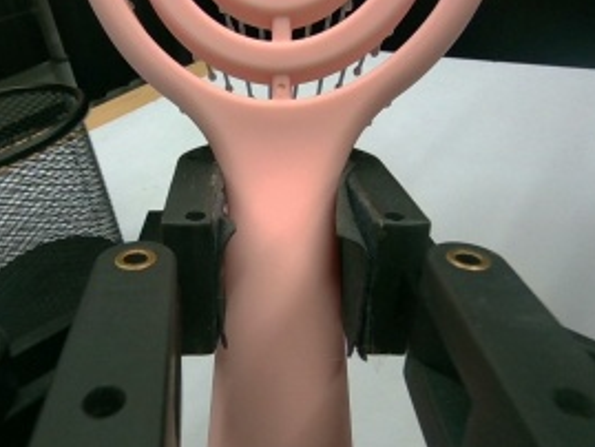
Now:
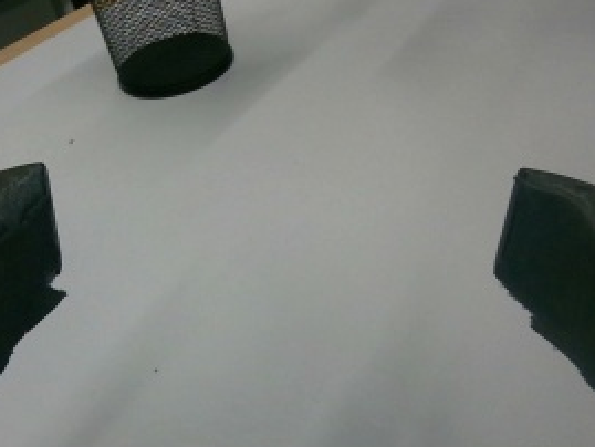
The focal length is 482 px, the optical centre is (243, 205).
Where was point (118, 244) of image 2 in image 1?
out of view
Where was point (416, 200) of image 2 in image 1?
out of view
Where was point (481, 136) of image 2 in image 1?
out of view
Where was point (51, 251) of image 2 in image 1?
on the gripper
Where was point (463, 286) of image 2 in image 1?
out of view
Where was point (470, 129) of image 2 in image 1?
out of view
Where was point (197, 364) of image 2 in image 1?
out of view
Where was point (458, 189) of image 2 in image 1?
out of view
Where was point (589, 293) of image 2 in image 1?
on the gripper
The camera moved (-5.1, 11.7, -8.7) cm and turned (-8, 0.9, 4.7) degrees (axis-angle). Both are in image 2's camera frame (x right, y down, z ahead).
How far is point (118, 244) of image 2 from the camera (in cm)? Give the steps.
Match in image 1: out of view, so can't triangulate
Estimated depth ≈ 21.9 cm
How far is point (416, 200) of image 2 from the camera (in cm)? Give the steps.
Match in image 1: out of view, so can't triangulate
Estimated depth ≈ 20.5 cm
